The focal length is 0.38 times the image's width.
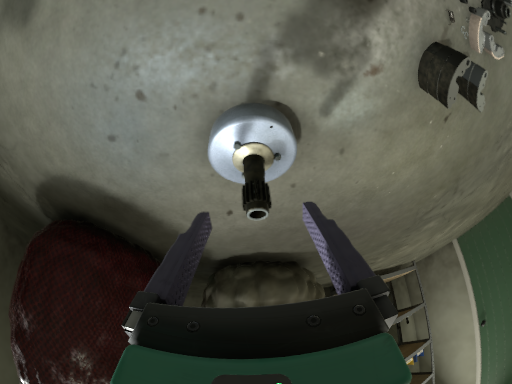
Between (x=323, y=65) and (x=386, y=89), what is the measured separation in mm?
100

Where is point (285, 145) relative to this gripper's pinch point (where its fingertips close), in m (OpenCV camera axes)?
(0.035, -0.076, 0.057)

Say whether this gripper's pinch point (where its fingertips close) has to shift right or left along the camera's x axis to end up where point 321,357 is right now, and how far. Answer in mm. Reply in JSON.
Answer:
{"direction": "right", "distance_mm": 16}

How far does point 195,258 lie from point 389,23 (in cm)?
30.0

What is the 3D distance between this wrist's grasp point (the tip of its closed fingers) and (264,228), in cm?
31.5

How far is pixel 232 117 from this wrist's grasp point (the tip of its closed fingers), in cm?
11.0

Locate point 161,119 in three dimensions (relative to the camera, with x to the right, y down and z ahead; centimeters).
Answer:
(-12.2, -9.3, 21.7)

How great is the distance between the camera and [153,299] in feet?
0.220

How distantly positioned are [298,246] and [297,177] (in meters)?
0.343

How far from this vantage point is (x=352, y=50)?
0.157 meters

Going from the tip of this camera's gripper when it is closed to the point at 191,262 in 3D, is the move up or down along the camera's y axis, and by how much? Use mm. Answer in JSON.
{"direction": "down", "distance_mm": 22}

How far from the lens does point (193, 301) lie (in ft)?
4.356

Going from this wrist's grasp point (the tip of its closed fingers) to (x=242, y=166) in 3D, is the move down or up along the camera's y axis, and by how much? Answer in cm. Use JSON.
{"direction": "up", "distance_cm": 5.2}

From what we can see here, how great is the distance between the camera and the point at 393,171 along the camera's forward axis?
32.7 cm

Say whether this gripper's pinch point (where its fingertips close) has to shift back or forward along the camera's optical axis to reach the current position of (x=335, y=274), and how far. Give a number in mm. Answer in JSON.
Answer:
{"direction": "back", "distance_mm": 79}

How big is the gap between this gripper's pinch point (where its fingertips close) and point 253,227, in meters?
0.305

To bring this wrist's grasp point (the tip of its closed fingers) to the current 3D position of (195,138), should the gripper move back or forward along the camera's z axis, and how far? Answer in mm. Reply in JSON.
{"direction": "forward", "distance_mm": 81}

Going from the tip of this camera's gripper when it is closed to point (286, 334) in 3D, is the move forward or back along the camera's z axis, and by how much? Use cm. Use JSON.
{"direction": "back", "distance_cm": 12.3}

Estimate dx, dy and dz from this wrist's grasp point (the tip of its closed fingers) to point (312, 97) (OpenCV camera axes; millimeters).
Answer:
(68, -136, 42)

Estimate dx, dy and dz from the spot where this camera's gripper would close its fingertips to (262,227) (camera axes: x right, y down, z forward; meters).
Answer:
(0.016, 0.066, 0.301)
